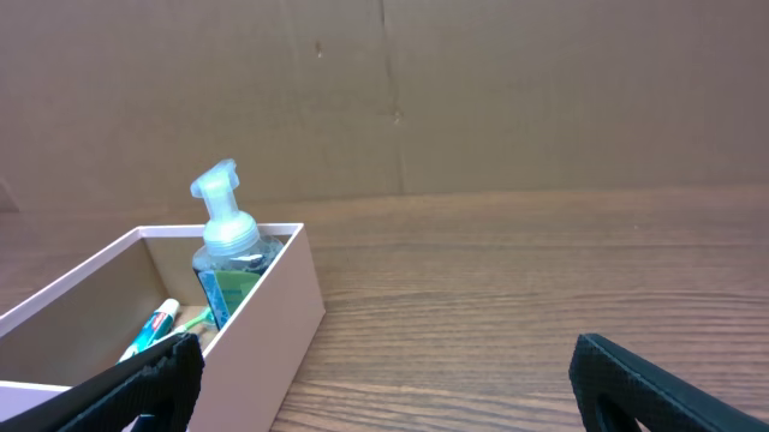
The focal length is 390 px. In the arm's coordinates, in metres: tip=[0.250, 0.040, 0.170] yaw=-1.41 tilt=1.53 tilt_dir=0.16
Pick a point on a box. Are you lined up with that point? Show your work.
Box: at (279, 313)
Going straight down, the gripper lands: below the image
Offset right in the image ≈ -0.097 m
Offset up in the image ≈ 0.169 m
Image right, in the arm's axes = (cos(yaw), sin(yaw)) = (cos(-1.41), sin(-1.41)) = (0.160, -0.987)
Image up, in the arm's axes = (-sin(yaw), cos(yaw)) = (0.987, 0.160)
Move = offset right × image right + offset up × image up = -0.097 × (0.160, -0.987) + 0.169 × (0.987, 0.160) = (0.151, 0.123) m
New position = tip + move = (0.250, 0.040) + (0.151, 0.123) = (0.401, 0.163) m
Distance to move = √(0.151² + 0.123²) = 0.195 m
Lined up (within 0.02 m)? 0.195 ≥ 0.02, so no
